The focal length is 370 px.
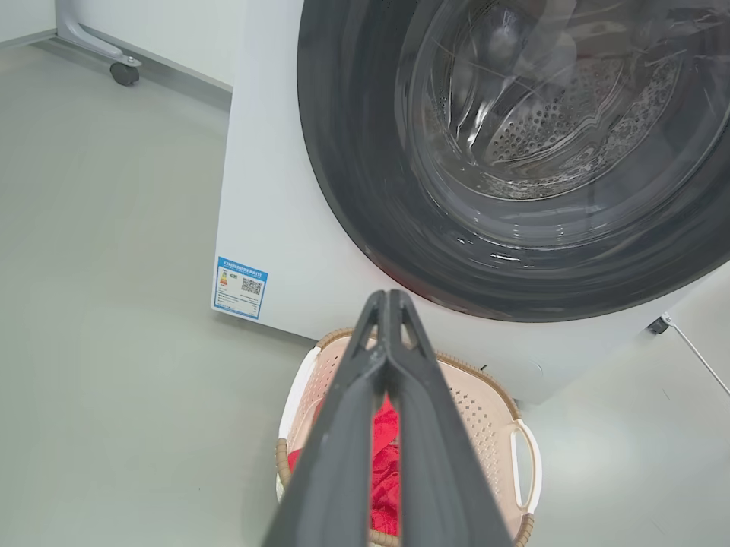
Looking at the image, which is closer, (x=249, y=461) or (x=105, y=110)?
(x=249, y=461)

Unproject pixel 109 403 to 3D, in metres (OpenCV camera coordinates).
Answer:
(-0.329, 0.168, 0.473)

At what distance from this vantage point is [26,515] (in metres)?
0.365

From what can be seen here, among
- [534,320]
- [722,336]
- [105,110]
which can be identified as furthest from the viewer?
[722,336]

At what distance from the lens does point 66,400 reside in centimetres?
45.8

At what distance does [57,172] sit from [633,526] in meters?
1.250

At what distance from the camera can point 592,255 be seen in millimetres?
425

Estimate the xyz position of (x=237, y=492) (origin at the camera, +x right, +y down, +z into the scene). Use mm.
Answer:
(-159, 273, 450)

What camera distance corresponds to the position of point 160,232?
705 millimetres

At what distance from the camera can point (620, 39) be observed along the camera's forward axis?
0.320 meters

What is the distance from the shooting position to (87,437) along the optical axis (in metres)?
0.438

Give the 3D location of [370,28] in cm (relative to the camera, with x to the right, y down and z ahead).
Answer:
(0.5, -20.1, 30.6)

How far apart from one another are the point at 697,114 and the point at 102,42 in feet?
4.540

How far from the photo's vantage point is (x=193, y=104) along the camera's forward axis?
1.078 meters

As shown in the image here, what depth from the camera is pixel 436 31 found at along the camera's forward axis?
0.321 meters

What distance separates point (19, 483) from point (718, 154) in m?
0.801

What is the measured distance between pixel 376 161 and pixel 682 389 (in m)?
1.127

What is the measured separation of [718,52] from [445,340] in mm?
447

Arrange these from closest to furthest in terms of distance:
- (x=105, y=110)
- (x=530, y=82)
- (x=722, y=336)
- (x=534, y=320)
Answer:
(x=530, y=82), (x=534, y=320), (x=105, y=110), (x=722, y=336)

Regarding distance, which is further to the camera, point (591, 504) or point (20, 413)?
point (591, 504)

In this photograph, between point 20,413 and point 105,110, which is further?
point 105,110

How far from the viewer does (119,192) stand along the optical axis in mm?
741

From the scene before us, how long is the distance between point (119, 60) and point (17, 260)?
75.7 cm
